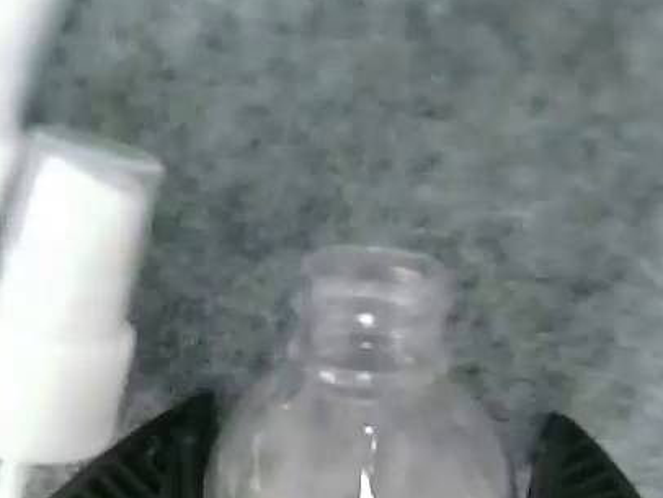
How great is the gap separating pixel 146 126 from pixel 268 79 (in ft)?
0.062

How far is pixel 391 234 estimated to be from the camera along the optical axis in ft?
0.368

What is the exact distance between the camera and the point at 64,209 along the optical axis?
97 mm

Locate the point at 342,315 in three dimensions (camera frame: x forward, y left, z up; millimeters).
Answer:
(110, -2, -10)

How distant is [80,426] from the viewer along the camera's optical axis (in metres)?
0.101

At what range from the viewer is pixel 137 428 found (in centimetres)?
10.9

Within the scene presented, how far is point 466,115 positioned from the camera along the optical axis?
10.8cm

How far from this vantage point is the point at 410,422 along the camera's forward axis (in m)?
0.108

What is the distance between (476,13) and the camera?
105 mm

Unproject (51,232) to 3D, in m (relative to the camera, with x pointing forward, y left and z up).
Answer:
(0.097, 0.037, 0.002)

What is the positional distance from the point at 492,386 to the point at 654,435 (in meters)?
0.029

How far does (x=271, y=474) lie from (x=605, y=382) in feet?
0.184

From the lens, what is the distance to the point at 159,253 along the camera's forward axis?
0.111m

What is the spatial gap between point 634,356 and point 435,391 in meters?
0.034

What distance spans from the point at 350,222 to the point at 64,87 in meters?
0.045

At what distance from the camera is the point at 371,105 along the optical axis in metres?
0.107

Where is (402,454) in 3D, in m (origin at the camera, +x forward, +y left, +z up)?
(0.106, -0.010, -0.030)

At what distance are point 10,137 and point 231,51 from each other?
32 mm
